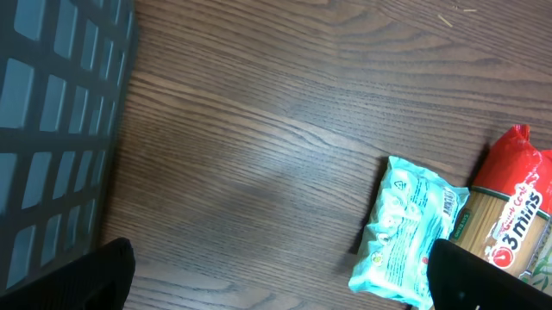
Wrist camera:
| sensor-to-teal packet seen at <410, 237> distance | 24.8 cm. |
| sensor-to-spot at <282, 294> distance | 26.6 cm. |
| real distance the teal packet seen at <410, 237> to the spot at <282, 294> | 12.9 cm. |
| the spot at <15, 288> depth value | 13.2 cm. |
